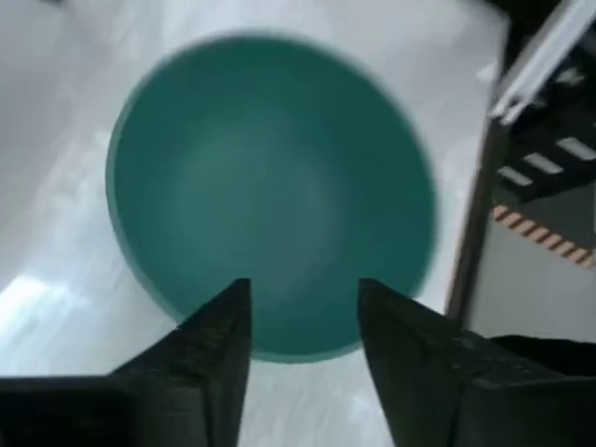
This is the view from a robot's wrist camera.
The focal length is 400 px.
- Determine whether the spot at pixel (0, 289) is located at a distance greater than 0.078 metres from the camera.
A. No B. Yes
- B
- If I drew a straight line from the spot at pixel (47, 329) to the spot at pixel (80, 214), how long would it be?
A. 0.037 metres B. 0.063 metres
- B
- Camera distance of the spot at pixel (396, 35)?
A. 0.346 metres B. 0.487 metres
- A
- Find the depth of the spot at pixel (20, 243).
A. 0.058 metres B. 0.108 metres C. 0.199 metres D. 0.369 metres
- C
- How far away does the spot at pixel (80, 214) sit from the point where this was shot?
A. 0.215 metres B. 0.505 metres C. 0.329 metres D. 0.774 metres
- A
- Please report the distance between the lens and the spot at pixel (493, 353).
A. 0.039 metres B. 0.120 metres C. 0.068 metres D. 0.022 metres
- C
